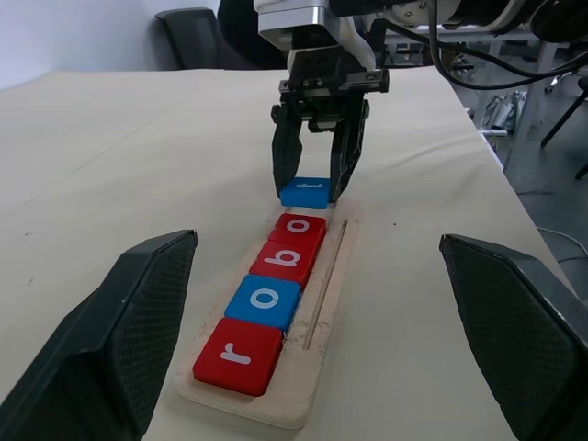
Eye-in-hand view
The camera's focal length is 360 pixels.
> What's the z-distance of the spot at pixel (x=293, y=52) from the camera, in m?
0.242m
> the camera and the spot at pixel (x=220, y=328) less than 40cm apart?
yes
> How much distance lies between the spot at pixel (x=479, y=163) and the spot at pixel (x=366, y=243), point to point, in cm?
16.6cm
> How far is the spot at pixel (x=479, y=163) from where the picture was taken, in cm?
33.7cm
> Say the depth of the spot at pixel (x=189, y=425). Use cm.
14.9cm
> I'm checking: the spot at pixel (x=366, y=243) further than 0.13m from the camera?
yes
